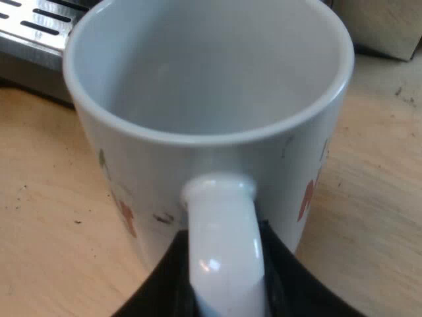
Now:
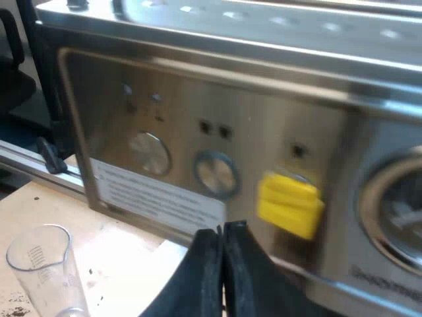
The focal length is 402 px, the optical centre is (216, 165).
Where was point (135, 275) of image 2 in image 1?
out of view
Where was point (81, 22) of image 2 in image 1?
out of view
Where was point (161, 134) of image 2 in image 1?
out of view
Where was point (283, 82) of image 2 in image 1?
out of view
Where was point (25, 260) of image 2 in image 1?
out of view
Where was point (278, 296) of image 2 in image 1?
on the gripper
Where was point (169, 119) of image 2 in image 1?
out of view
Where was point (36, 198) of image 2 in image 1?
out of view
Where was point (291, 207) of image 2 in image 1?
out of view
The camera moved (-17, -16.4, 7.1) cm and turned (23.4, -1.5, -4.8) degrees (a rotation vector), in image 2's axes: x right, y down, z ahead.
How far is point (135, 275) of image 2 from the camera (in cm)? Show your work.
In image 1: out of view, so can't triangulate
Depth ≈ 45.9 cm
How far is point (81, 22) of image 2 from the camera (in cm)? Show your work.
In image 1: out of view, so can't triangulate
Depth ≈ 15.4 cm
